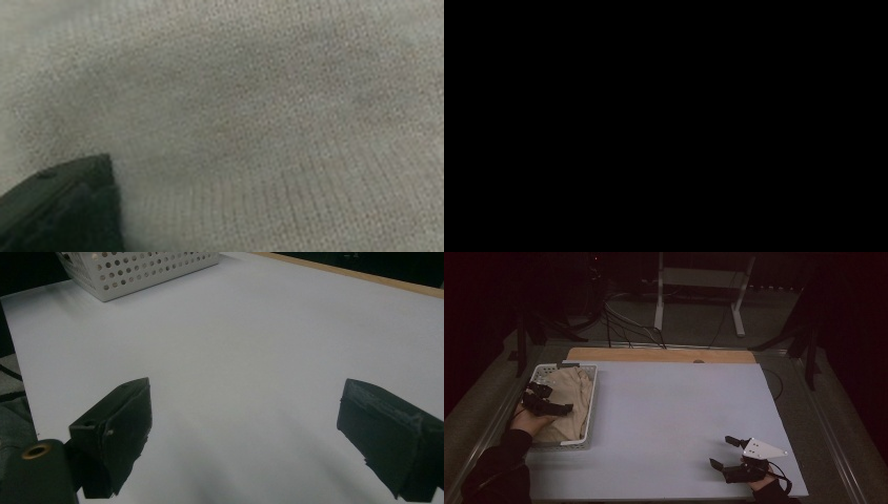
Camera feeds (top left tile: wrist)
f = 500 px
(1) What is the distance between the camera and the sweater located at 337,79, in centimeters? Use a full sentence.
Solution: The camera sees the sweater located at 337,79 at a depth of 9.3 cm.
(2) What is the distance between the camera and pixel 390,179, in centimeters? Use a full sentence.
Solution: The camera sees pixel 390,179 at a depth of 8.6 cm.
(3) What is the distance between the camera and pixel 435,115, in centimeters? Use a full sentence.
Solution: The camera sees pixel 435,115 at a depth of 9.0 cm.
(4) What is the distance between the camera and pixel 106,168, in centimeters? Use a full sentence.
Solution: The camera sees pixel 106,168 at a depth of 9.4 cm.
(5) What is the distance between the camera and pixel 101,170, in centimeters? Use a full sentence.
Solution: The camera sees pixel 101,170 at a depth of 9.2 cm.
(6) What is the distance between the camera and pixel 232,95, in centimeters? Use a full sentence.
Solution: The camera sees pixel 232,95 at a depth of 9.5 cm.
